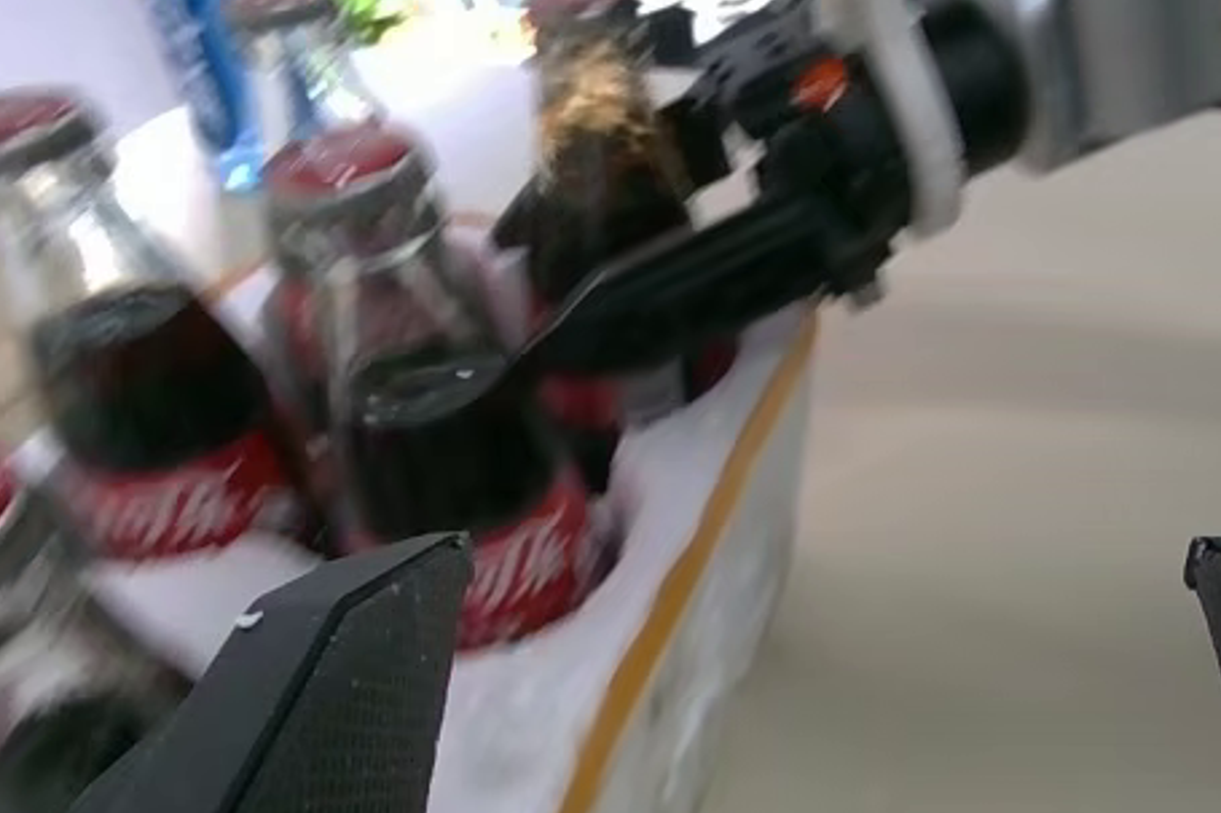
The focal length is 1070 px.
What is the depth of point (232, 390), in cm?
22.7
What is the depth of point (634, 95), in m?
0.235
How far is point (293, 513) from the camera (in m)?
0.235
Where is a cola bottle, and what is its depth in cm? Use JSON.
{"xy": [178, 454], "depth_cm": 22.2}
